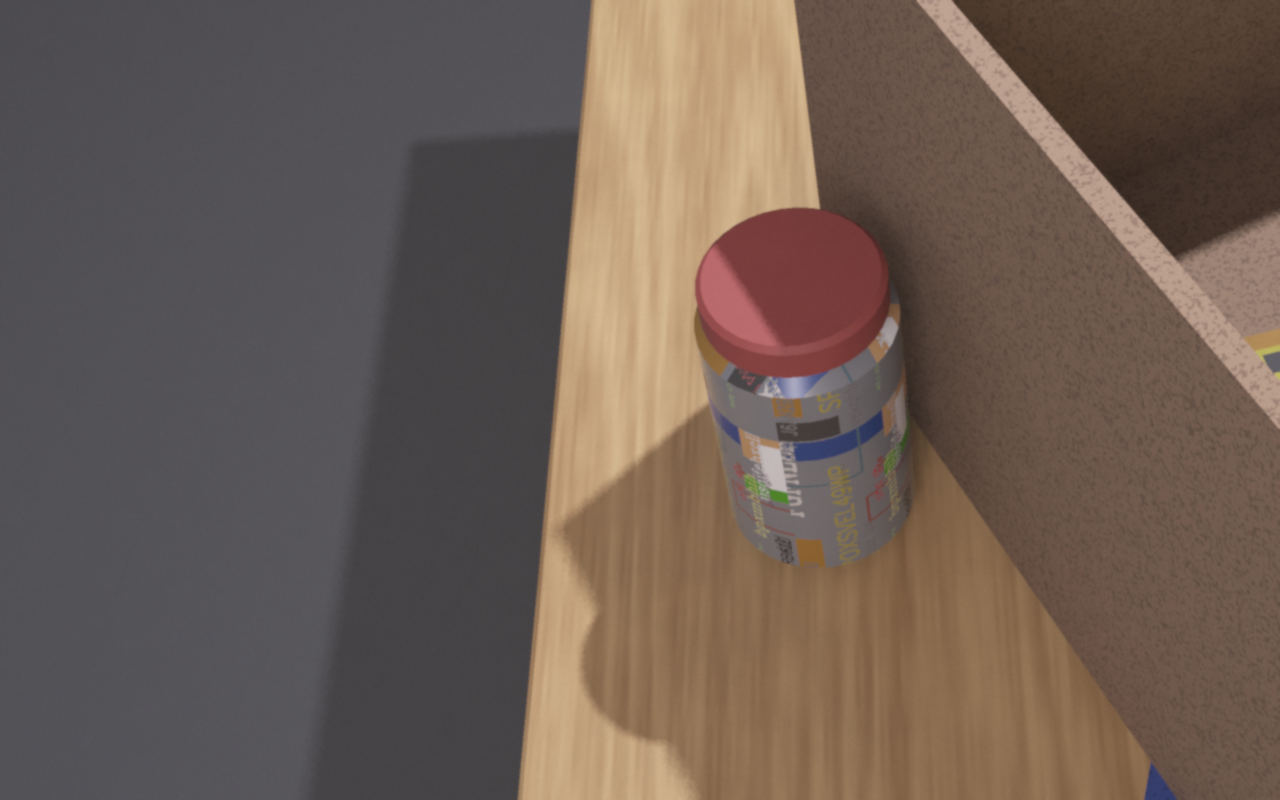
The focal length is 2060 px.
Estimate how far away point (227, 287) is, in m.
1.908
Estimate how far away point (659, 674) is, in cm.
70.0
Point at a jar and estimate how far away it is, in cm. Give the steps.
Pixel: (806, 385)
Endpoints: (708, 396), (905, 379)
Size in pixels = √((905 - 708)² + (396 - 379)²) = 198 px
Physical size ≈ 6.3 cm
Depth = focal length · physical size / size in pixels = 2060 · 6.3 / 198 = 65.5 cm
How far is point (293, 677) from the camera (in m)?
1.637
